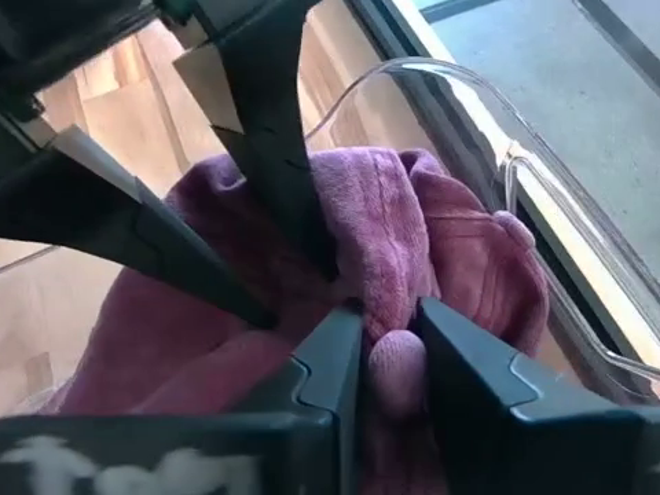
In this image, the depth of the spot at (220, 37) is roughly 8.8cm.
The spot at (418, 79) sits 26.8cm from the camera.
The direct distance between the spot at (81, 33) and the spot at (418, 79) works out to 21.5cm.
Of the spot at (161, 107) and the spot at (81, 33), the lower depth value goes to the spot at (81, 33).
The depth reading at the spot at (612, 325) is 19.6cm.
